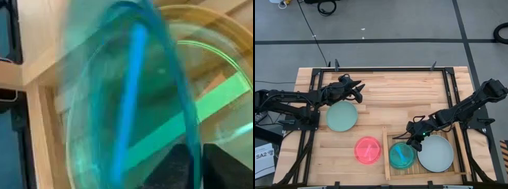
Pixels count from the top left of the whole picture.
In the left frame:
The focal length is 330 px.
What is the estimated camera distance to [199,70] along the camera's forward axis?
19.1 cm

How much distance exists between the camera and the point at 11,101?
0.304 m

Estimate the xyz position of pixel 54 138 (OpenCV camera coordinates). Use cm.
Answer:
(-5.5, 3.5, 26.6)

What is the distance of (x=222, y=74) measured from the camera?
179mm

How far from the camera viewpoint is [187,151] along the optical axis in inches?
3.75

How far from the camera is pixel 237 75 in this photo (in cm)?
17.2

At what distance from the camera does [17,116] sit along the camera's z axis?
0.315 metres

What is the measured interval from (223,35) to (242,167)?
0.375ft

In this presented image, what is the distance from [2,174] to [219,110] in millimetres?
382

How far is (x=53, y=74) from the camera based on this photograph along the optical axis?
0.264 meters

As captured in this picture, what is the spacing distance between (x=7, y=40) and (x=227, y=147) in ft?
0.831

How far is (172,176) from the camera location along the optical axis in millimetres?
78

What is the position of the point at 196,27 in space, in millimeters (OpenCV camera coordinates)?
(41, -40, 192)
